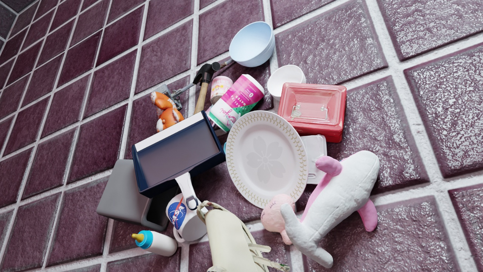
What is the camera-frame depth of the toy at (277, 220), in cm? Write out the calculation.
Opposite edges: (285, 193), (285, 244)
Real span parallel to the image plane ≈ 11.2 cm
Apparent span = 244 - 193 = 51 px
Focal length ≈ 350 px
Distance from the camera = focal length × real span / apparent span = 350 × 11.2 / 51 = 76.9 cm
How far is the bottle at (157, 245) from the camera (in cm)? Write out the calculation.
Opposite edges: (132, 234), (176, 250)
Real span parallel to the image plane ≈ 12.1 cm
Apparent span = √((176 - 132)² + (250 - 234)²) = 47 px
Distance from the camera = focal length × real span / apparent span = 350 × 12.1 / 47 = 90.1 cm
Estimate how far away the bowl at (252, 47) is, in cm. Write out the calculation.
Opposite edges: (229, 45), (275, 45)
Real span parallel to the image plane ≈ 14.1 cm
Apparent span = 275 - 229 = 46 px
Distance from the camera = focal length × real span / apparent span = 350 × 14.1 / 46 = 107.3 cm
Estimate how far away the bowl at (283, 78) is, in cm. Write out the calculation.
Opposite edges: (268, 91), (301, 69)
Real span parallel to the image plane ≈ 10.9 cm
Apparent span = √((301 - 268)² + (91 - 69)²) = 40 px
Distance from the camera = focal length × real span / apparent span = 350 × 10.9 / 40 = 95.4 cm
